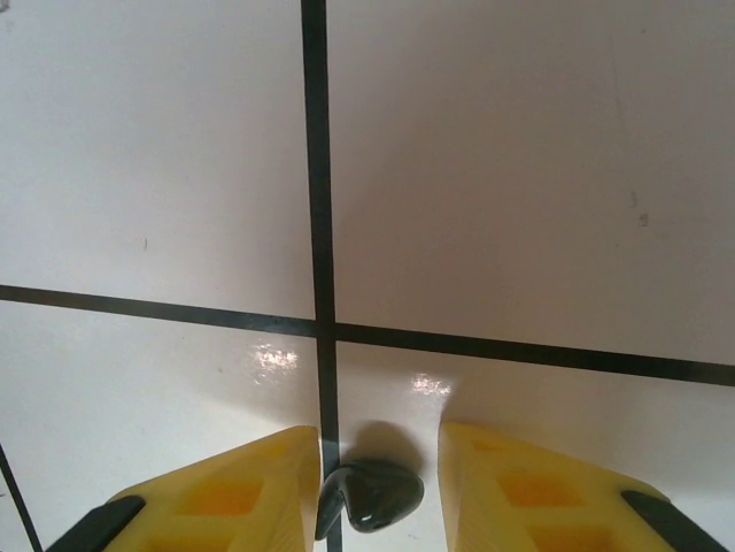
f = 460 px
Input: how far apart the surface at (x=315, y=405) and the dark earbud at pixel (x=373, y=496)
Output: 2.2 centimetres.
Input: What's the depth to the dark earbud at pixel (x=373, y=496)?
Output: 9.1 centimetres.
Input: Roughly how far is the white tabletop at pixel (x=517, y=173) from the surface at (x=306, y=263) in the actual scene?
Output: 3.9 centimetres.
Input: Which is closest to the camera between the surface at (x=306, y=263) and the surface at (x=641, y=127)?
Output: The surface at (x=641, y=127).
